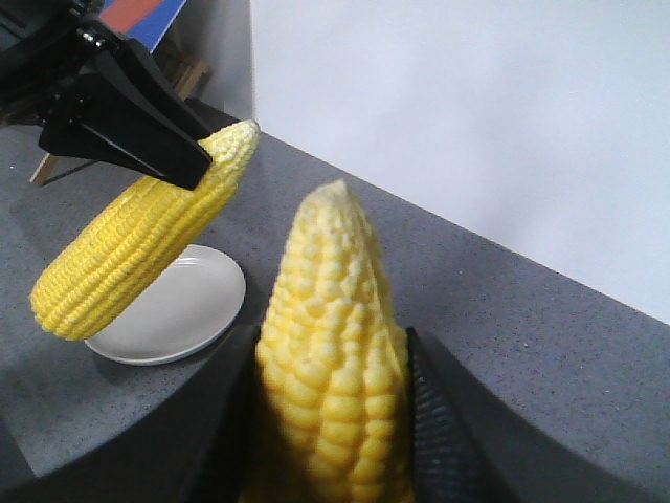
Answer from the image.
Query: I wonder if pixel (528, 281) is further away from the camera than pixel (289, 126). Reply YES or NO.
Result: NO
Query: What is the depth value of pixel (404, 415) in millimeters?
Result: 101 mm
Query: What's the camera depth reading for pixel (406, 40) in millimeters?
Result: 741 mm
Query: How far is pixel (202, 484) from where the picture was taken in millimeters?
Result: 67 mm
Query: How long would a straight line from pixel (289, 126) to pixel (406, 40) be in millimeters?
Result: 347 mm
Query: How far away from the viewer does pixel (320, 81) sit in millimeters?
Result: 906 mm
